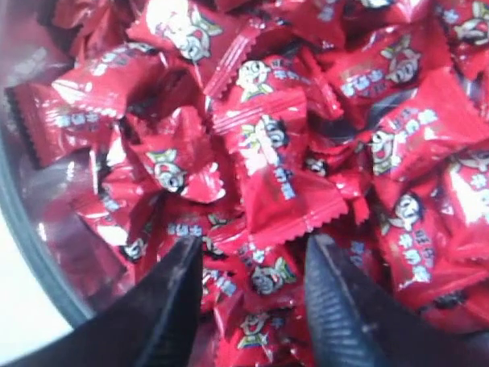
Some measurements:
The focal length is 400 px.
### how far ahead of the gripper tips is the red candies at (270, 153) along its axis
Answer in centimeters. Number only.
0.8

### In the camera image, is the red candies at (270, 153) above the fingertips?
yes

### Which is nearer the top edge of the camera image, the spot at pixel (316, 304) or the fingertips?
the fingertips

